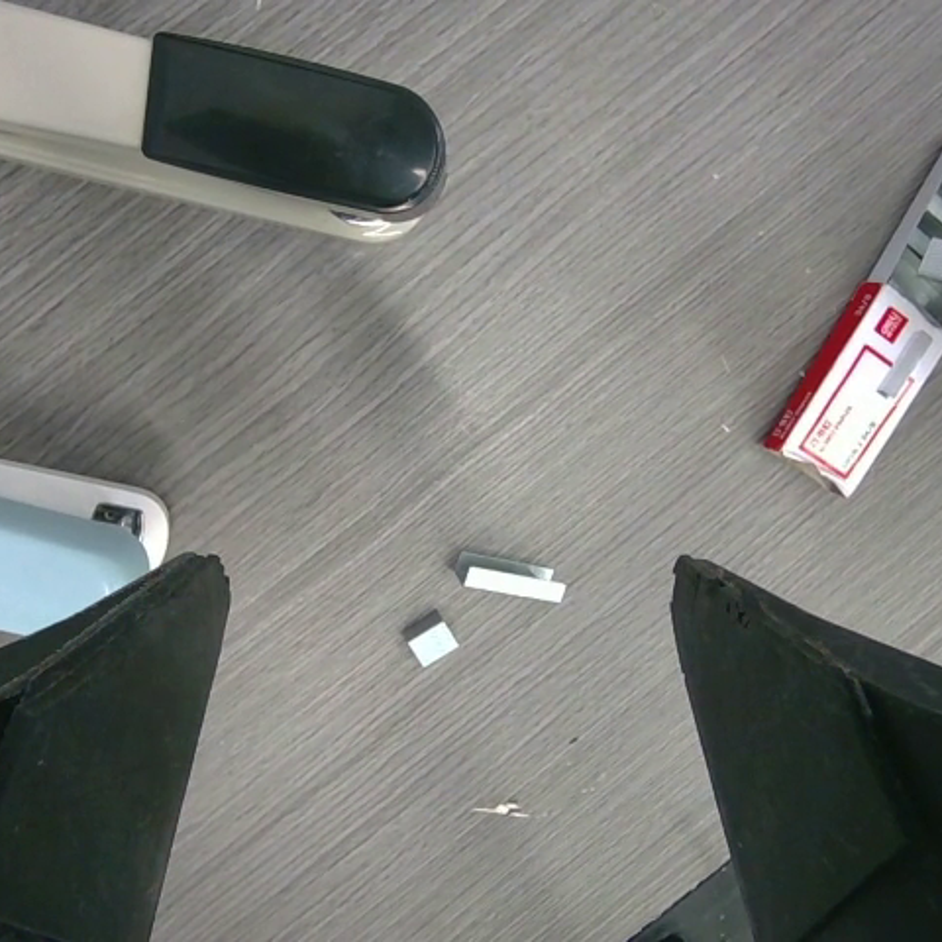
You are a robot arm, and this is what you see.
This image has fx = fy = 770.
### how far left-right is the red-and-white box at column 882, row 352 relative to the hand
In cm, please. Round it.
15 to the right

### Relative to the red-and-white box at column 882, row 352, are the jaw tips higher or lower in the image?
lower

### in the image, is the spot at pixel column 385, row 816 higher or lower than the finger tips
lower

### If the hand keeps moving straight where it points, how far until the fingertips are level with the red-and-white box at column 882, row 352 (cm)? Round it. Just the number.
12

